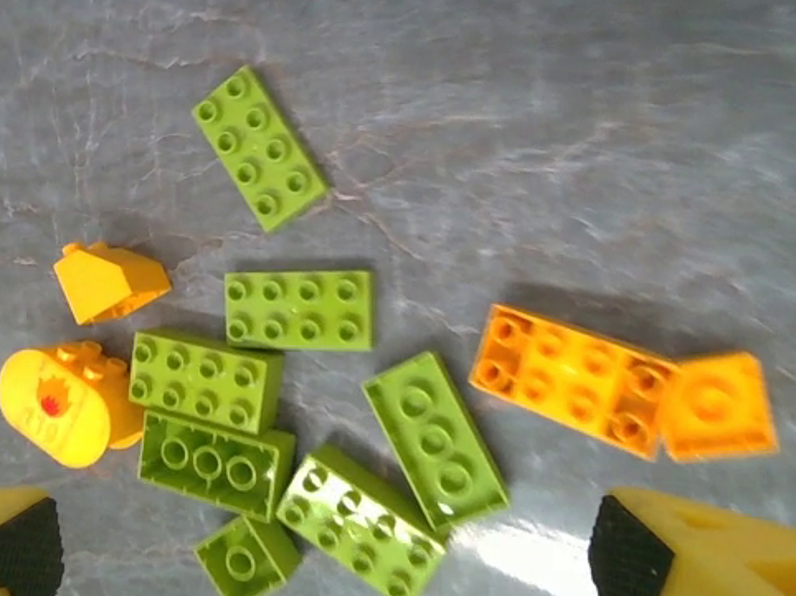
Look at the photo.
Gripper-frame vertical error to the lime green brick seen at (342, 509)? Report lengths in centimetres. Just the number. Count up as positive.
-12.0
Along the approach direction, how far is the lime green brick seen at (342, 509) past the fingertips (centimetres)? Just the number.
11.7
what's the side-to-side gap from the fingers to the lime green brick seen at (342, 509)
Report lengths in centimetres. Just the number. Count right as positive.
0.8
